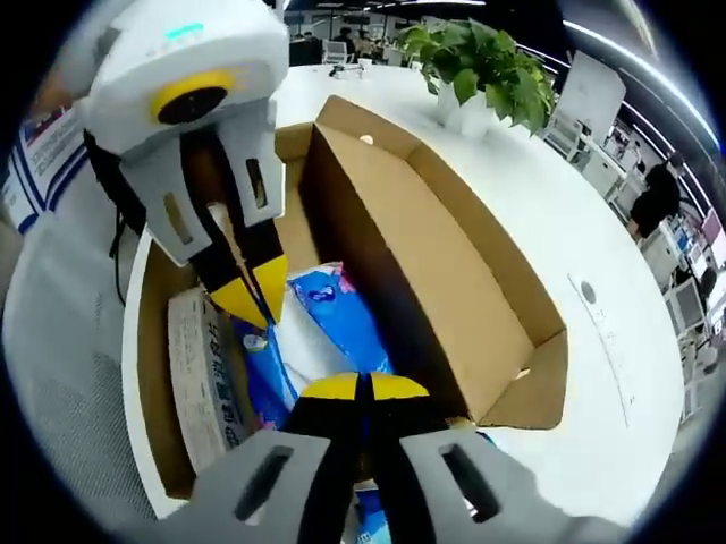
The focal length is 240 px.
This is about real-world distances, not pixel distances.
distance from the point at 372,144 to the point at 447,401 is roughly 0.288 m
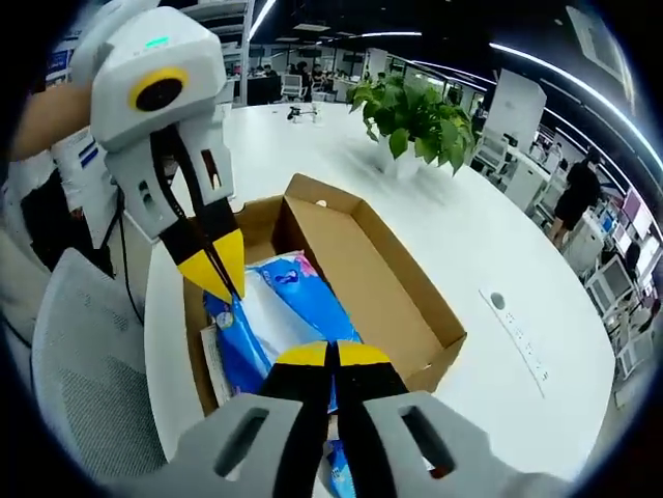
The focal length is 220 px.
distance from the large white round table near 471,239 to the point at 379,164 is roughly 0.351 m
